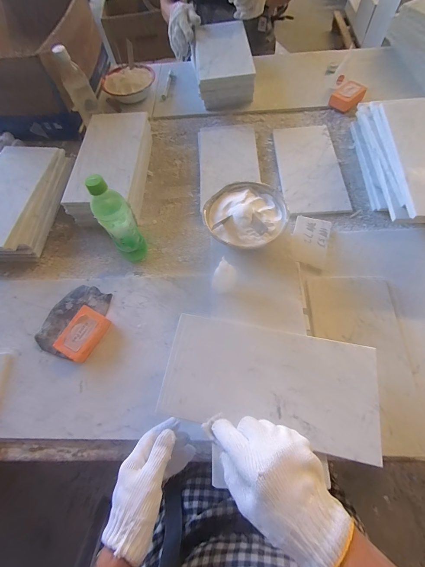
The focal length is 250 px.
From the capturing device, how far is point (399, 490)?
1.022 m

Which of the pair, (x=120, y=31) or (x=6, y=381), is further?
(x=120, y=31)

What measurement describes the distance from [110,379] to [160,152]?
608 mm

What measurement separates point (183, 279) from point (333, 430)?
36.7 centimetres

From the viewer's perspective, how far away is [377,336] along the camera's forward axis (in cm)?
46.3

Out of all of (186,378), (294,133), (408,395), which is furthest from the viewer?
(294,133)

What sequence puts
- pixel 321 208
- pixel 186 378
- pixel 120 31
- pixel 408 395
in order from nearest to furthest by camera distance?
pixel 186 378, pixel 408 395, pixel 321 208, pixel 120 31

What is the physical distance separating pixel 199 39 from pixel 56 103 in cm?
45.9

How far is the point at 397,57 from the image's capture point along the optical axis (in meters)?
0.777

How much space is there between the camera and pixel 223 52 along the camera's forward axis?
2.302ft

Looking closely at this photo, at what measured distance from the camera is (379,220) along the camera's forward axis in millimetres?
584

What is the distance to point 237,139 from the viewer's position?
696mm

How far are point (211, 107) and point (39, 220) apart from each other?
0.572 m

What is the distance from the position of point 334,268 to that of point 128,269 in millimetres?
444

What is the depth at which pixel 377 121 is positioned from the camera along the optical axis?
551 millimetres

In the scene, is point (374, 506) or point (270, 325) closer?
point (270, 325)

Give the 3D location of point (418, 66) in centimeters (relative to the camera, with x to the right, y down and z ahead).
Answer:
(60.5, -63.8, 74.6)

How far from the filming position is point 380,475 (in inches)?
41.24

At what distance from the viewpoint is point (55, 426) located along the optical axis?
0.442 metres

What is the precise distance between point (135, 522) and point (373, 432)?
1.035 feet

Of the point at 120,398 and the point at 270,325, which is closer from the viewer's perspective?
the point at 270,325

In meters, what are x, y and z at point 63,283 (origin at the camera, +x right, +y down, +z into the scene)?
(-0.328, 0.000, 0.558)

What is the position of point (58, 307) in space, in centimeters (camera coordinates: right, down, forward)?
(-31.3, 5.0, 51.4)
